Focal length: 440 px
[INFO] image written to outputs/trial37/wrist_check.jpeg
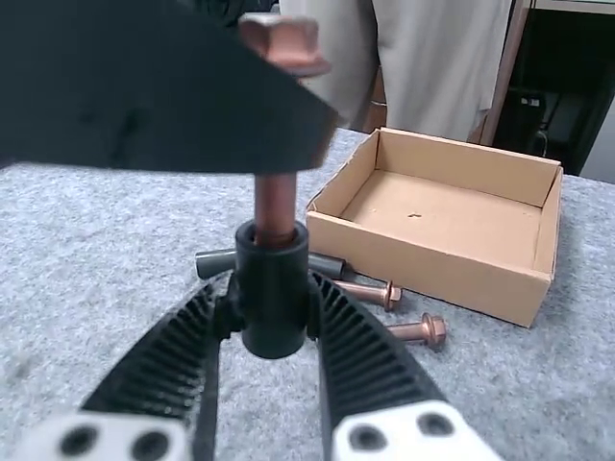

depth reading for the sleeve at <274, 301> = 12 cm
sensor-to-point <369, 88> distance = 83 cm
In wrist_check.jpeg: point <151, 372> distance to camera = 9 cm
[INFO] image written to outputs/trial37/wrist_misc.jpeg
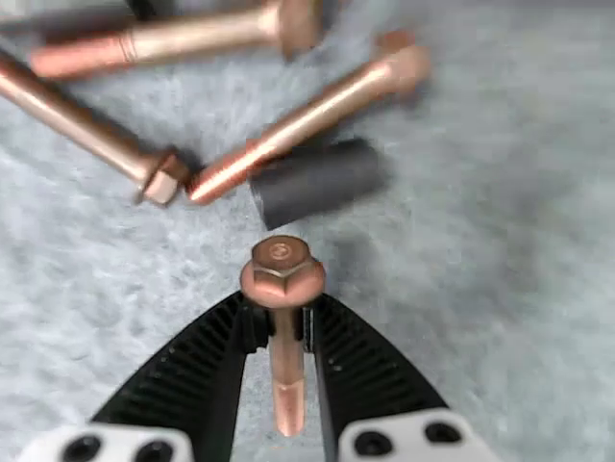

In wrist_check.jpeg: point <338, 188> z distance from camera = 34 cm
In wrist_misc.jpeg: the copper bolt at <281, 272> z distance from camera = 11 cm
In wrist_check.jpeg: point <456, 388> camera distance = 23 cm
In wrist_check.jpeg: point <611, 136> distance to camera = 138 cm
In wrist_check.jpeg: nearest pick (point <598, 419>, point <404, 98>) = point <598, 419>
